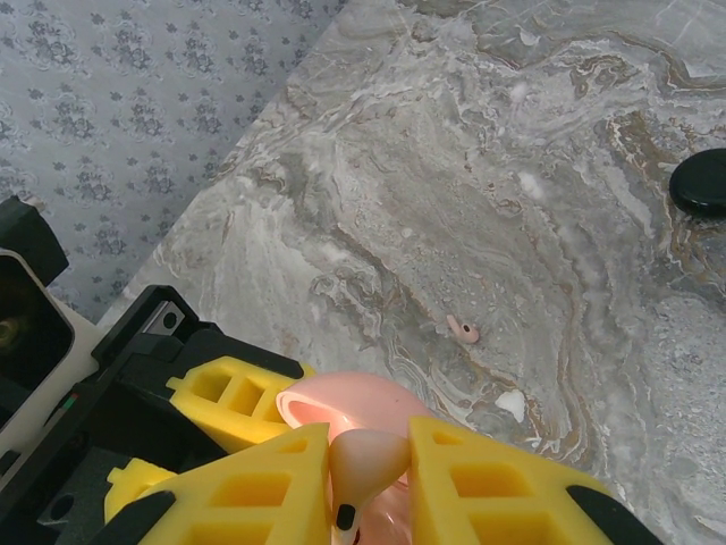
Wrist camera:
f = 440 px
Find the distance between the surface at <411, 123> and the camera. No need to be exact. About 0.48 m
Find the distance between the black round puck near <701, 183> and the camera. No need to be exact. About 0.28 m
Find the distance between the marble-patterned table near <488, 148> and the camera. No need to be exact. About 0.41 m
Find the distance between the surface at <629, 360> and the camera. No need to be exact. About 0.28 m
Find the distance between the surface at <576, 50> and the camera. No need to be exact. About 0.40 m
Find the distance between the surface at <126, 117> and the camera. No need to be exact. About 0.59 m
